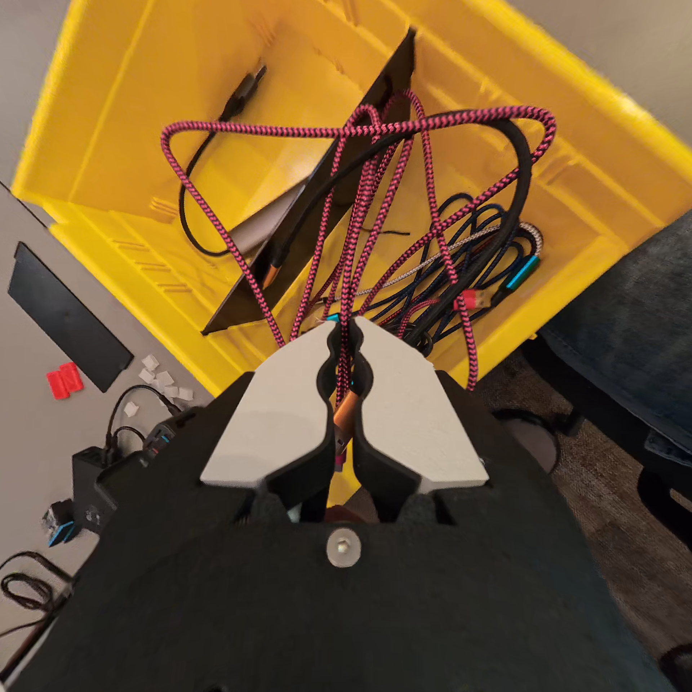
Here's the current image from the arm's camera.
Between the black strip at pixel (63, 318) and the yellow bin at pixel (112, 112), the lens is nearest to the yellow bin.
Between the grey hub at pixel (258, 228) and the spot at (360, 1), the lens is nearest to the spot at (360, 1).
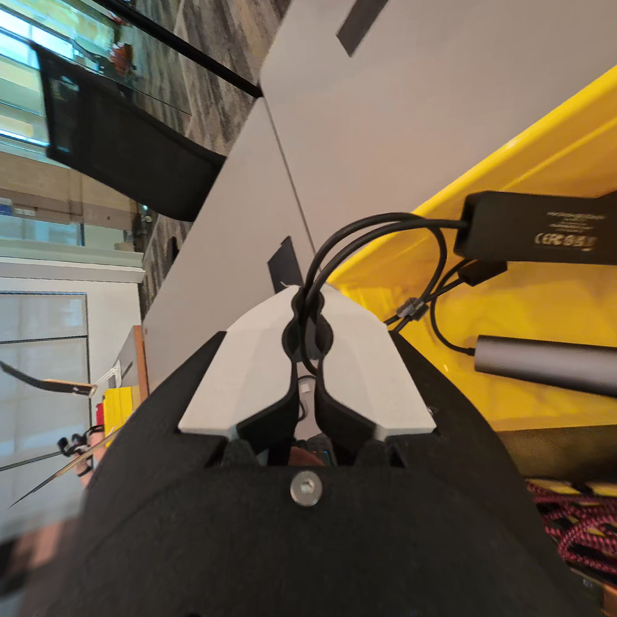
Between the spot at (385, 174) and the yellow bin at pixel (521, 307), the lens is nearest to the yellow bin at pixel (521, 307).
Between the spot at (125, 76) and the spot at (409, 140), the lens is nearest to the spot at (409, 140).
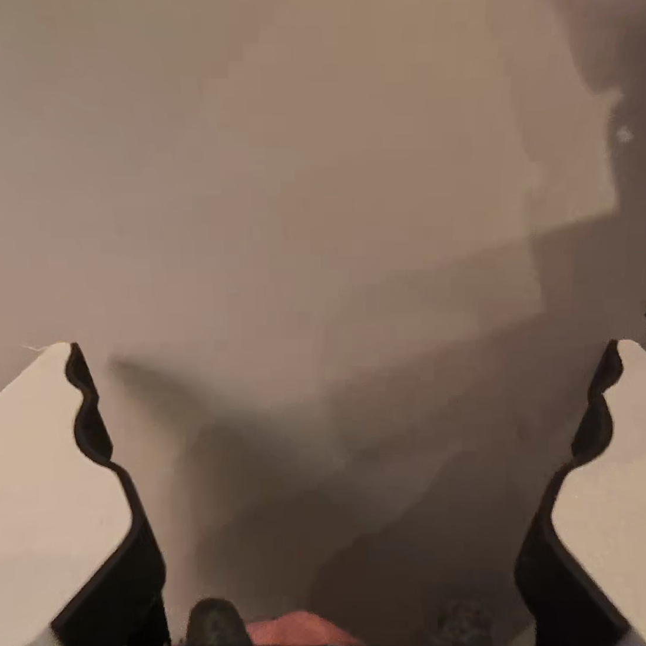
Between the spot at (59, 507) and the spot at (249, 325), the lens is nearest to the spot at (59, 507).
